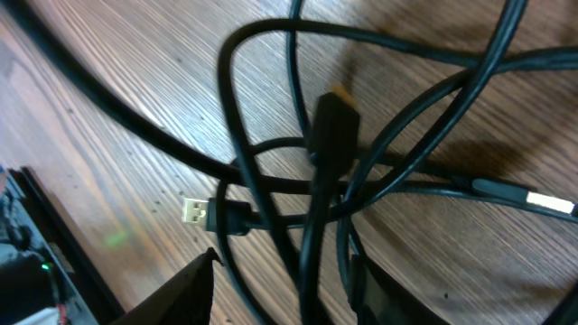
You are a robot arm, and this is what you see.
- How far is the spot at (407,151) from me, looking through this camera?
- about 147 millimetres
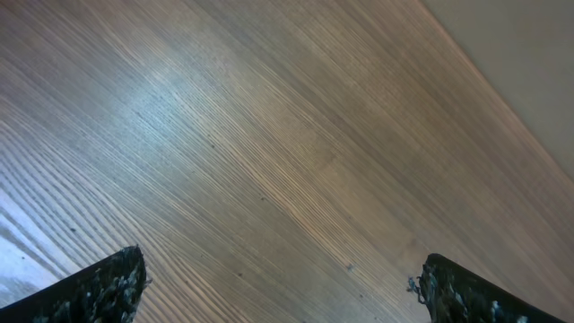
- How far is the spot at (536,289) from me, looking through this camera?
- about 458 millimetres
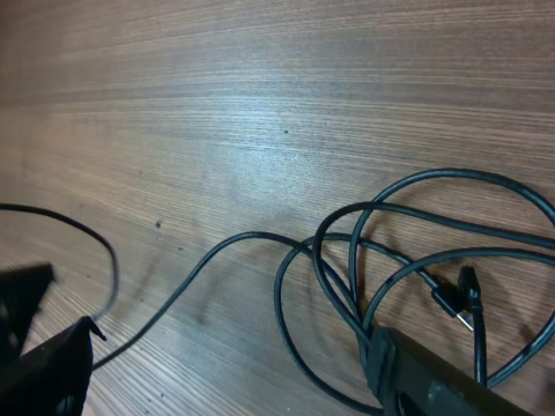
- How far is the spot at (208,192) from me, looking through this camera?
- about 362 millimetres
